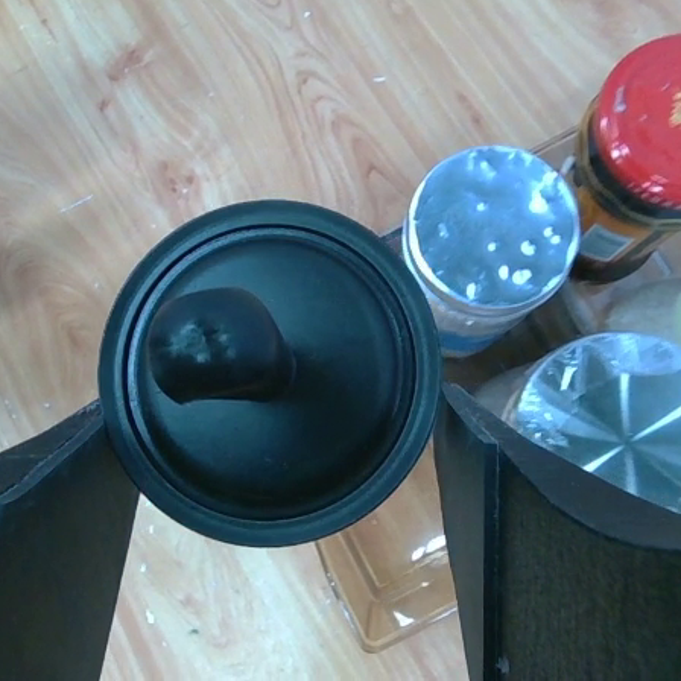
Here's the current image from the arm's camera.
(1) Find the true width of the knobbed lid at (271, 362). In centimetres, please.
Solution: 6.0
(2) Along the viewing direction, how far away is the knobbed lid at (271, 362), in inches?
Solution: 3.6
